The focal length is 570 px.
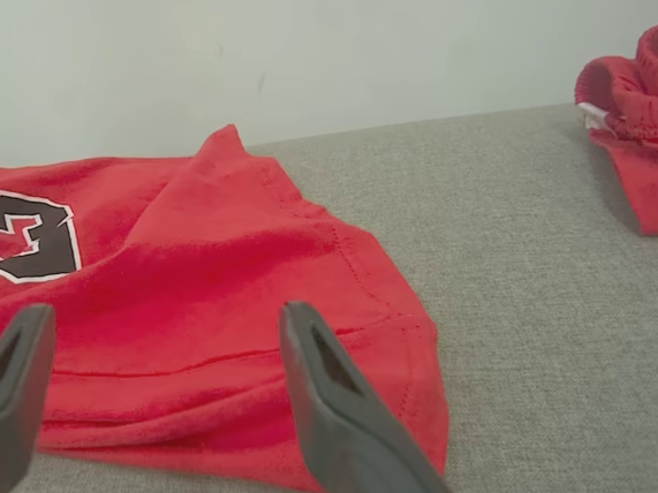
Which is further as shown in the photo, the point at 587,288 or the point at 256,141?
the point at 256,141

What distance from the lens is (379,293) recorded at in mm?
230

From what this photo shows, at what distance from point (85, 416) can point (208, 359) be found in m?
0.049

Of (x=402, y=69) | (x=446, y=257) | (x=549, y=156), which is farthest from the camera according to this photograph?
(x=402, y=69)

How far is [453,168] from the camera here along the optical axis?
1.083 ft

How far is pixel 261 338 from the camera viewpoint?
0.692ft

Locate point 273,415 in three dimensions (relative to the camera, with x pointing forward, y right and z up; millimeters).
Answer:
(174, -17, -53)

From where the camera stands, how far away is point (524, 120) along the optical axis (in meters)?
0.384

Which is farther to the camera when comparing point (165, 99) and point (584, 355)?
point (165, 99)

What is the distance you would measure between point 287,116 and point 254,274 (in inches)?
13.60

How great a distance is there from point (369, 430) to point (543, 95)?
1.731ft

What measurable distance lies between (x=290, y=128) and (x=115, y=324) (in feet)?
1.258

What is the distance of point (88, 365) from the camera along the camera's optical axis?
0.195 meters

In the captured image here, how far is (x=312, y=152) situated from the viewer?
382 mm

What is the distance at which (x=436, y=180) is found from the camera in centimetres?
32.1

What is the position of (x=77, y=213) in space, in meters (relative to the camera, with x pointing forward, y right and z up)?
(0.275, -0.129, 0.019)

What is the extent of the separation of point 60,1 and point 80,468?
48.0cm

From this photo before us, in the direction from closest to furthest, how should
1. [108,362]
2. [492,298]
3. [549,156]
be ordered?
[108,362], [492,298], [549,156]

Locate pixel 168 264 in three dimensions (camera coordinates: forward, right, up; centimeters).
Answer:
(22.7, -6.6, -0.7)

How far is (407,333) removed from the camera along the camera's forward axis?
0.203 meters

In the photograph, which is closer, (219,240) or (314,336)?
(314,336)

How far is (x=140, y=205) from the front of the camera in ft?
0.914

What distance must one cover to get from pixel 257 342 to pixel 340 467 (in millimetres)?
130
